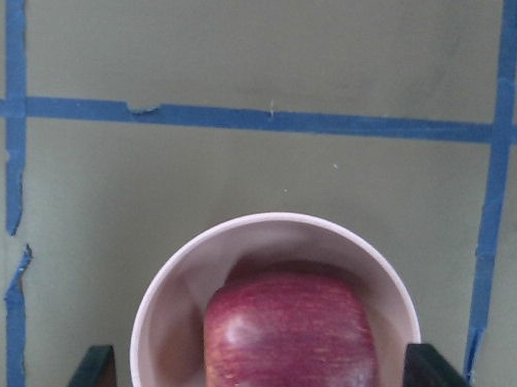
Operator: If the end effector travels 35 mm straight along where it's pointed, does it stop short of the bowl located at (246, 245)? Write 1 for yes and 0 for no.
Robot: 1
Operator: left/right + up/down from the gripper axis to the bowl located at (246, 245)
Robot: left: 2 mm; up: 25 mm
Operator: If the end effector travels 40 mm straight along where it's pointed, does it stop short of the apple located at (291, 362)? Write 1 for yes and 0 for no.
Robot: 0
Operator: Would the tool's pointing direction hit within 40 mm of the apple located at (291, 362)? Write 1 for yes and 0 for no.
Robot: 1
